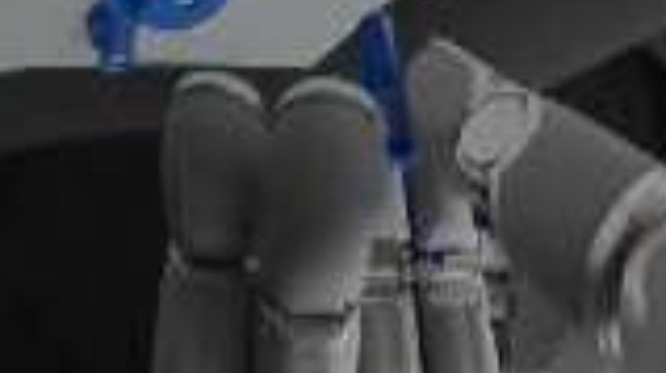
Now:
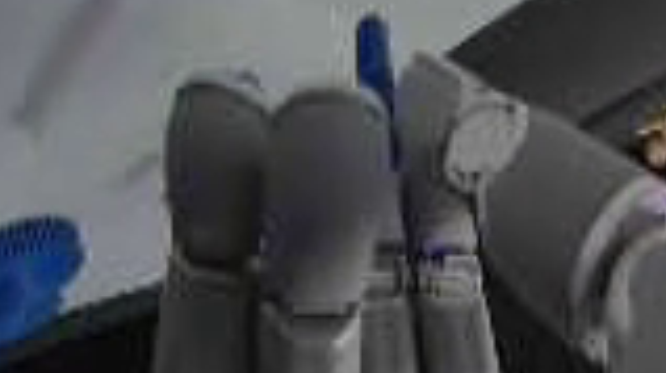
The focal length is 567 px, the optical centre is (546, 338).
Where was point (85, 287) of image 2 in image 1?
[224, 40]
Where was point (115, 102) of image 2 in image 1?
out of view
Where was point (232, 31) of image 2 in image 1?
out of view
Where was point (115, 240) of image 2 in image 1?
out of view
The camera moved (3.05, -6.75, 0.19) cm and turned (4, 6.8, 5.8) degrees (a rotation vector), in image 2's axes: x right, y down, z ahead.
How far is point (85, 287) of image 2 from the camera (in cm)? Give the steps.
Match in image 1: (224, 40)
Lens distortion: too large to triangulate
Depth by eye ≈ 23.5 cm
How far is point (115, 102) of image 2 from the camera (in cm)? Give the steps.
Match in image 1: out of view, so can't triangulate
Depth by eye ≈ 12.8 cm
